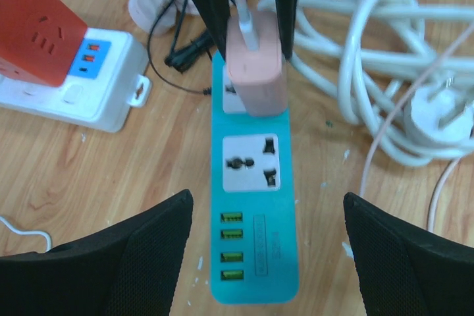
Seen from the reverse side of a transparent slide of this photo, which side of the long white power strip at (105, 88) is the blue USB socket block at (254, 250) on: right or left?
Left
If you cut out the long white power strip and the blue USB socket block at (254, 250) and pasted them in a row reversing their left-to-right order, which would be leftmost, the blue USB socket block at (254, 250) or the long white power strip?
The blue USB socket block
